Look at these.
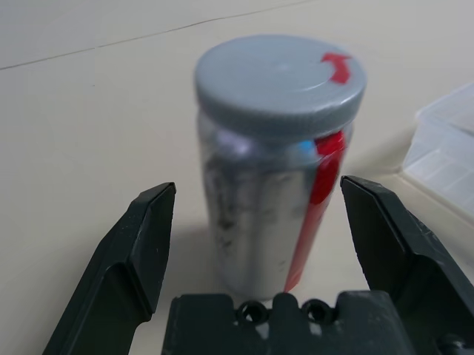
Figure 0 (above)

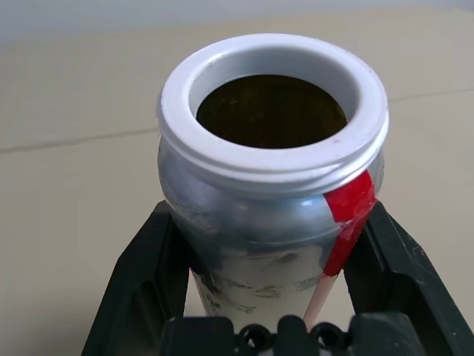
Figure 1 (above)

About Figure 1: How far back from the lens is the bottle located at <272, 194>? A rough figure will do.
6 cm
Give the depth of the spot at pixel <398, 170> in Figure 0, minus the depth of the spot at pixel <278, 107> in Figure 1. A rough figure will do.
12 cm
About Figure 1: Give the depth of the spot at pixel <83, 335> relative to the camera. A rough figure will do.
20 cm
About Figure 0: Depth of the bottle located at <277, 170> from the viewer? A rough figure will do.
9 cm
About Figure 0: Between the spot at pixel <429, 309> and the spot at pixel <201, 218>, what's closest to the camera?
the spot at pixel <429, 309>
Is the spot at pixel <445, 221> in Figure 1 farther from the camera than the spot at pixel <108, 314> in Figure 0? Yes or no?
yes
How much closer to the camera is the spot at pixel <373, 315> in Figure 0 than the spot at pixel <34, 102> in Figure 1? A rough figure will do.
37 cm
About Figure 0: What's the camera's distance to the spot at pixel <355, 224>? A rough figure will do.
11 cm
